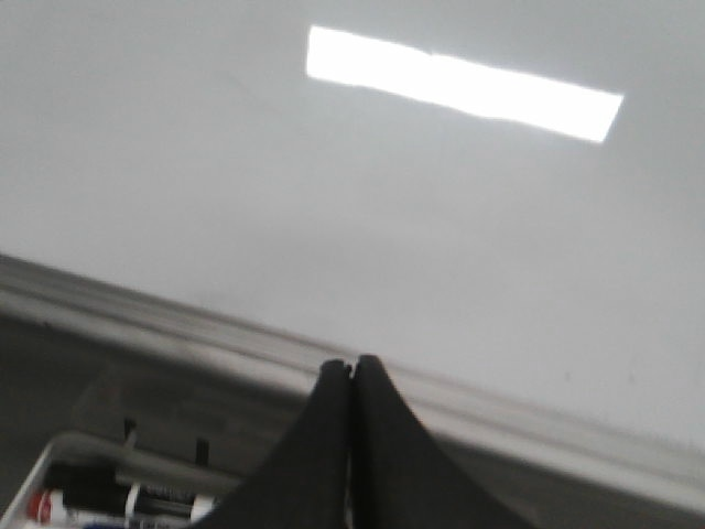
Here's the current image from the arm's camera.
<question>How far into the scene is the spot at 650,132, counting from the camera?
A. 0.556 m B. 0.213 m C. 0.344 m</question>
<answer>B. 0.213 m</answer>
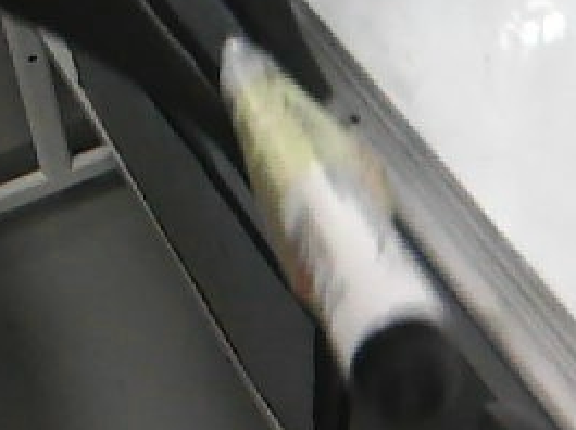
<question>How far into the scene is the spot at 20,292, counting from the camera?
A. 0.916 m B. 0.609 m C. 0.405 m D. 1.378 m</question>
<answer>D. 1.378 m</answer>
